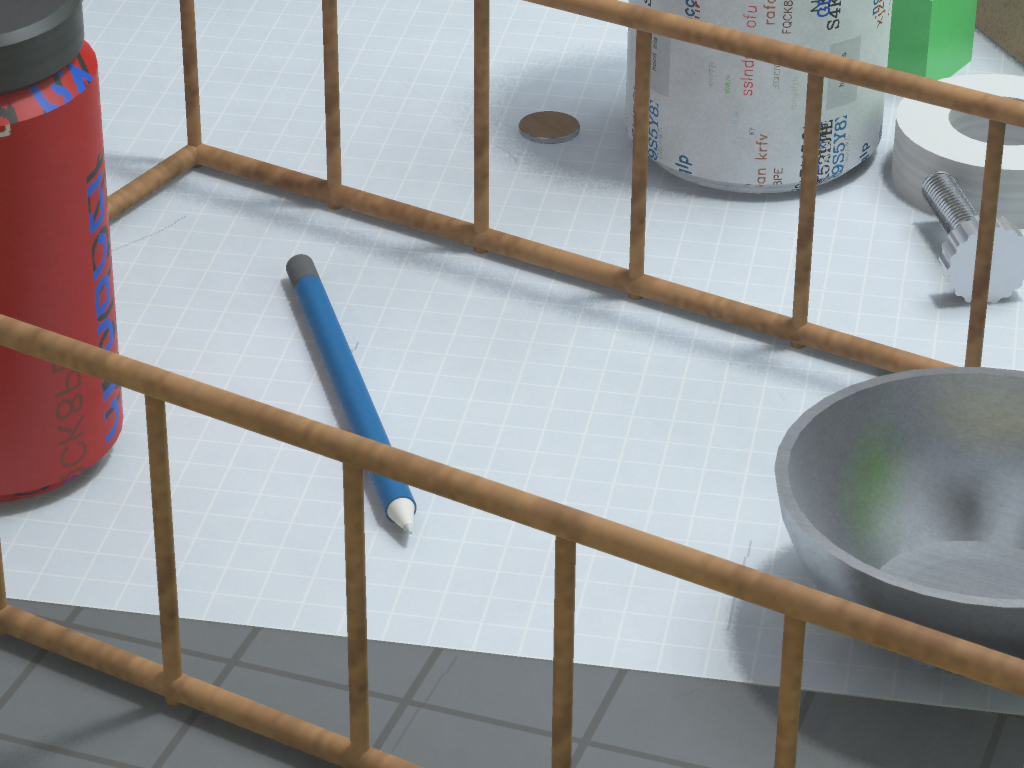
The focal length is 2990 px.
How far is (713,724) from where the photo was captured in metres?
0.66

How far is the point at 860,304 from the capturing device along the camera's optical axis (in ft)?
2.68

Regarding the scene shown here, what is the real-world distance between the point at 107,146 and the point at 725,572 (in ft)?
1.27

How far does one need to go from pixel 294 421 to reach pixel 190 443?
0.16m

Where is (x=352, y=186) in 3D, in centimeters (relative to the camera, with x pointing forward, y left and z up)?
(87.4, 4.7, 5.8)

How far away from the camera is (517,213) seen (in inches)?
33.87

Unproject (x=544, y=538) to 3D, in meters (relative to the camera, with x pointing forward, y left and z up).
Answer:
(0.720, -0.008, -0.037)

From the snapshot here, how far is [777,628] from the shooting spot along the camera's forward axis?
68.9 cm

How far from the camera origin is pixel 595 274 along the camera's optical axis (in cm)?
82.0

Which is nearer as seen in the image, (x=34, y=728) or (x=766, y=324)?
(x=34, y=728)

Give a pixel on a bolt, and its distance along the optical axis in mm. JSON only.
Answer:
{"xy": [964, 241], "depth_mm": 806}

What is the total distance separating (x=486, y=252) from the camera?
2.757ft

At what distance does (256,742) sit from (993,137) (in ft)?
0.78

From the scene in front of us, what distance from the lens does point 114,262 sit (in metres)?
0.83

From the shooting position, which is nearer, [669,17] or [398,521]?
[398,521]

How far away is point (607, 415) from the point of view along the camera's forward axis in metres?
0.77

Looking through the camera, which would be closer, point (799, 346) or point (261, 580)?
point (261, 580)

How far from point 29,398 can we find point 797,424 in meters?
0.18
